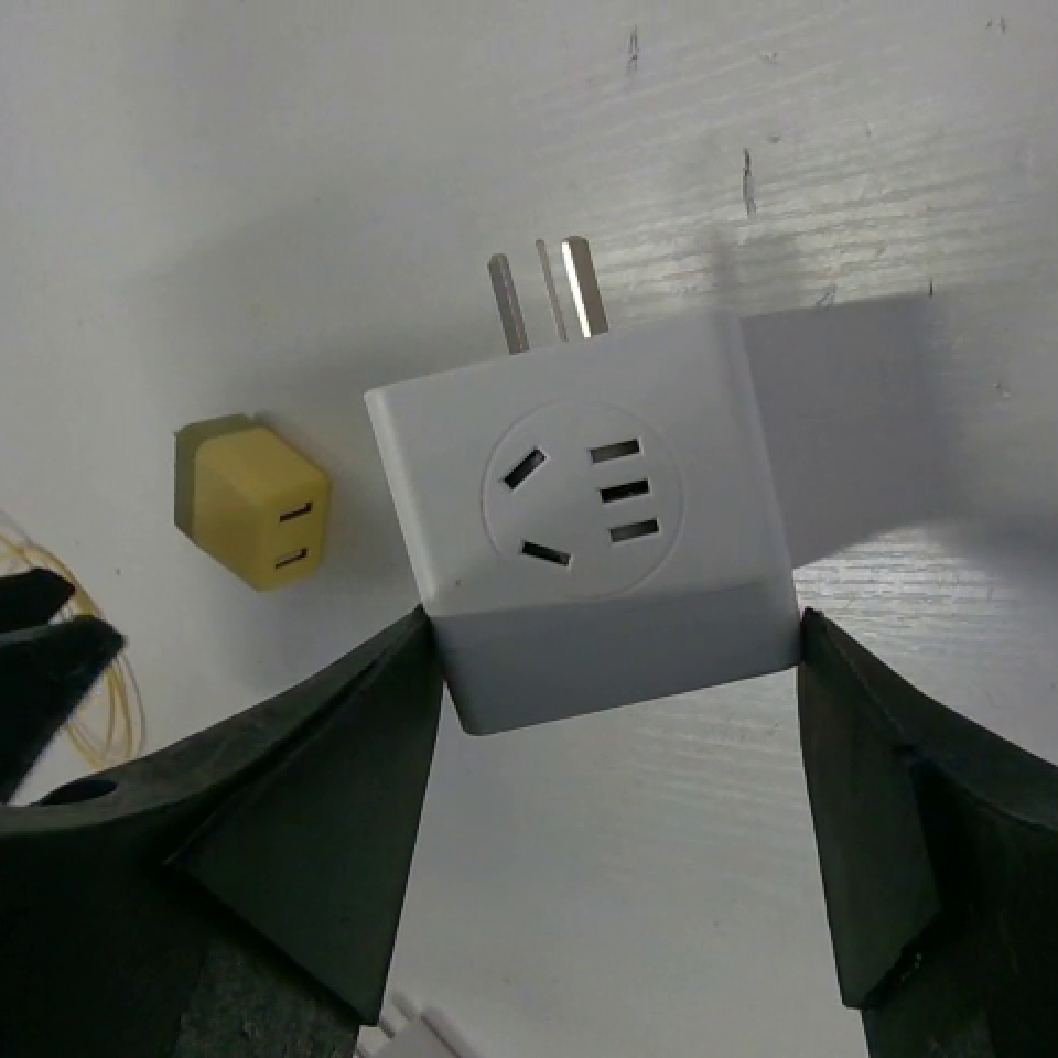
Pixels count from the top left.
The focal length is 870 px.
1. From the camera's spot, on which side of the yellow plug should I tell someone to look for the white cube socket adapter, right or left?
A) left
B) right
B
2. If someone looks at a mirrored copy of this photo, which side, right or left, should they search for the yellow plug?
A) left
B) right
B
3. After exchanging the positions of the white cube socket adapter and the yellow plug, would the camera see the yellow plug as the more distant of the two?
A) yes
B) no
B
